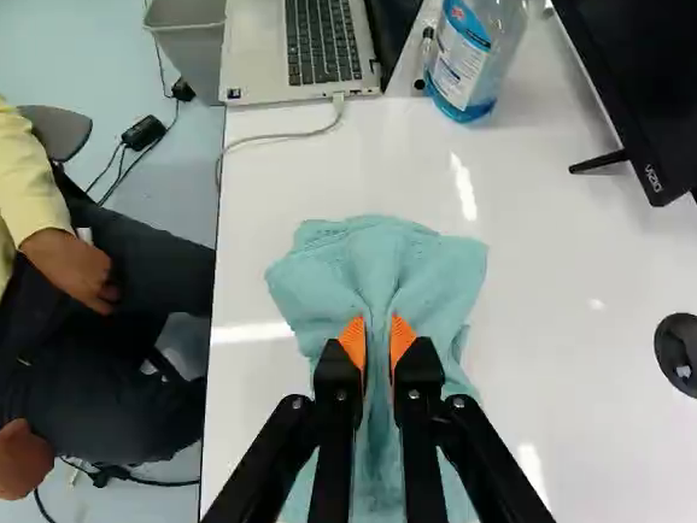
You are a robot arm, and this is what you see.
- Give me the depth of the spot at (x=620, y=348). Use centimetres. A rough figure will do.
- It's roughly 27 cm from the lens.
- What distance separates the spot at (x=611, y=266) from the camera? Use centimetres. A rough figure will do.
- It's about 30 cm away.
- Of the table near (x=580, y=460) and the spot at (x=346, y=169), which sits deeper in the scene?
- The spot at (x=346, y=169) is further.
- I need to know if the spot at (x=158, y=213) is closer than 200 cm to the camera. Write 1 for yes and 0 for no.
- 1
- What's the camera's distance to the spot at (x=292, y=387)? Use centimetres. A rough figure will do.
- 28 cm or so.
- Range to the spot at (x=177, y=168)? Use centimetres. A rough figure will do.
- Roughly 141 cm.
